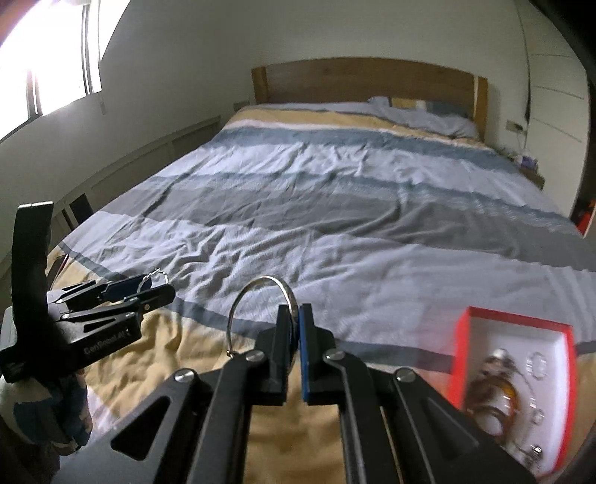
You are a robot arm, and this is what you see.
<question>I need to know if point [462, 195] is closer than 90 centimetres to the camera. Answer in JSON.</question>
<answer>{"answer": true}</answer>
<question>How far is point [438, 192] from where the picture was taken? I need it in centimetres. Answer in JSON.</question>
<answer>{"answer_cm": 45.6}</answer>
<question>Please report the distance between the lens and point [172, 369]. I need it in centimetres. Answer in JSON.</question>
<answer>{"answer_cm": 20.5}</answer>
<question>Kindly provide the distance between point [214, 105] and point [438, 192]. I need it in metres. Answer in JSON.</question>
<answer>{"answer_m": 2.050}</answer>
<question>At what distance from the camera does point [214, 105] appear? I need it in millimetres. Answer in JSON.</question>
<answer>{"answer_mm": 1709}</answer>
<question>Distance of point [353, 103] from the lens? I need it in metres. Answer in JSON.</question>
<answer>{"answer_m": 1.204}</answer>
